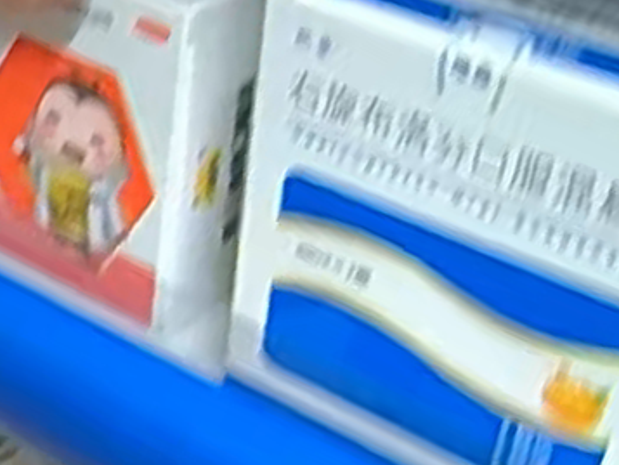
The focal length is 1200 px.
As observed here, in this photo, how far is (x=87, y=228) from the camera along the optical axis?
0.912ft

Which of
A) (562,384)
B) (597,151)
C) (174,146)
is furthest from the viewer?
(174,146)

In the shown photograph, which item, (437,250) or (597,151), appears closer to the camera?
(597,151)

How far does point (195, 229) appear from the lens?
0.897 ft

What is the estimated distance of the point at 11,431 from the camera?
0.296 m

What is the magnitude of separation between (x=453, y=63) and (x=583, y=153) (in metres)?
0.026

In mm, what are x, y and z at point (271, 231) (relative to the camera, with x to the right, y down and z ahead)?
(-8, 0, 240)

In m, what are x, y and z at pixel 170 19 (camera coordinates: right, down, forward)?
(-0.029, -0.044, 0.247)

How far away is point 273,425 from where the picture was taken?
0.842ft

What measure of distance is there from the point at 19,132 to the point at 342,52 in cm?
10.1

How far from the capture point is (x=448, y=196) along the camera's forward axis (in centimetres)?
21.4

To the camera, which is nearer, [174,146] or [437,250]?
[437,250]

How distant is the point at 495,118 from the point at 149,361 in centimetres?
10.9

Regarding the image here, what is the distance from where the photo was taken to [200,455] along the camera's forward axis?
0.264 m

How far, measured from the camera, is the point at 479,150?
0.679 ft

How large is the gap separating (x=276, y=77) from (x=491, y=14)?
0.136ft

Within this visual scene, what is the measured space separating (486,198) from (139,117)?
0.086m

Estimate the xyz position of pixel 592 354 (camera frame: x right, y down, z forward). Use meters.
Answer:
(0.049, 0.021, 0.212)

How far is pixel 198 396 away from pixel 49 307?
4.7 centimetres

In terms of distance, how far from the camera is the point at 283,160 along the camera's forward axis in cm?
23.1

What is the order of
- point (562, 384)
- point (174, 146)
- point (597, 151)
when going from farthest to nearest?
point (174, 146), point (562, 384), point (597, 151)

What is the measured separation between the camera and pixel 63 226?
0.282m

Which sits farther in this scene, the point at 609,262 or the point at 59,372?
the point at 59,372
